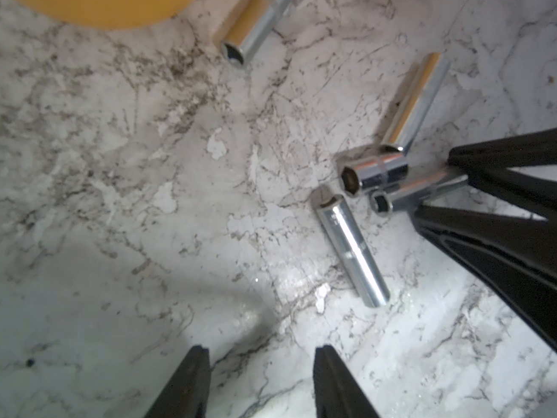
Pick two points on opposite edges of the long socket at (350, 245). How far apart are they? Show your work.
Actual size ≈ 4.7 cm
Edges: (328, 201), (381, 305)
Size in the image = √((381 - 328)² + (305 - 201)²) = 117 px
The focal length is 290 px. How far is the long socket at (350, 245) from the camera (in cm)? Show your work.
Distance = focal length × actual size / size in the image = 290 × 4.7 / 117 = 11.6 cm
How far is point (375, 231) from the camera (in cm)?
12.3
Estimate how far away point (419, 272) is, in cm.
13.2
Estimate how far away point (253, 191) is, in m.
0.106
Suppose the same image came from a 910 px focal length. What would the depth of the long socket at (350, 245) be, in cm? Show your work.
Distance = focal length × actual size / size in the image = 910 × 4.7 / 117 = 36.6 cm
